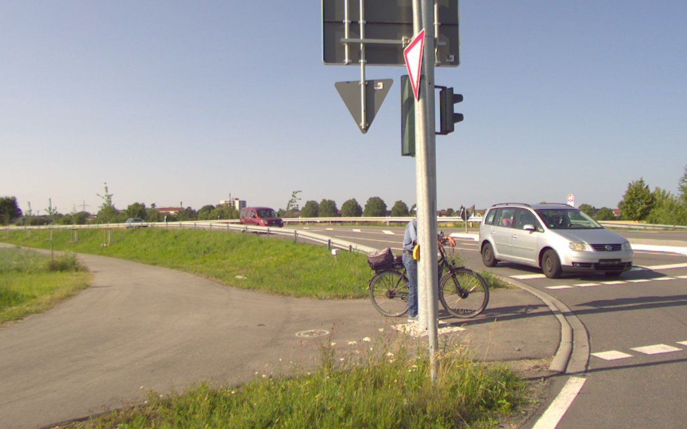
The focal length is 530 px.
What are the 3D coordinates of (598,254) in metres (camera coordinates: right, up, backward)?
(5.23, -0.79, -11.11)

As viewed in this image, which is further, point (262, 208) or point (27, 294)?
point (262, 208)

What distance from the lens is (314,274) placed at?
46.5ft

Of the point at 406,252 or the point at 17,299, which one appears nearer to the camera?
the point at 406,252

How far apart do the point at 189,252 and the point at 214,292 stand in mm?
21858

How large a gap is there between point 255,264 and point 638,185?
3783 centimetres

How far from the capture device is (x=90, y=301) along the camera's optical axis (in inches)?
437

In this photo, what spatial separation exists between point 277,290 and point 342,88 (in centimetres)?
549

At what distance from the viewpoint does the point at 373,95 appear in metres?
7.37

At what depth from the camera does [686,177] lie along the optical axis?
76.0 m

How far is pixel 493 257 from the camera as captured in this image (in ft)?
46.3

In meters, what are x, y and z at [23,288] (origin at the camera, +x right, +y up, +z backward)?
(-8.77, -1.94, -14.18)

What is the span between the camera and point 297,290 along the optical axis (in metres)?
11.3

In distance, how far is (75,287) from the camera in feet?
45.2

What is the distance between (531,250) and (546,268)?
0.59 m

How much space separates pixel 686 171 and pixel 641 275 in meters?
75.1

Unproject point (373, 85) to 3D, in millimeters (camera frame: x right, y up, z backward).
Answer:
(412, 1751, -7427)

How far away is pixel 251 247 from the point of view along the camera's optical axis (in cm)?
2607

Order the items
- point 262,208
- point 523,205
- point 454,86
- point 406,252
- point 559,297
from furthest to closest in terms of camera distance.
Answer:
point 262,208
point 523,205
point 559,297
point 406,252
point 454,86

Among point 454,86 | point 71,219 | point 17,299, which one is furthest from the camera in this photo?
point 71,219

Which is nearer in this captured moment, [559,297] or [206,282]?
[559,297]

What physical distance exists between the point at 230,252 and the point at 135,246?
22.1 meters

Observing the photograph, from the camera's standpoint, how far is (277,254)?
73.1 feet
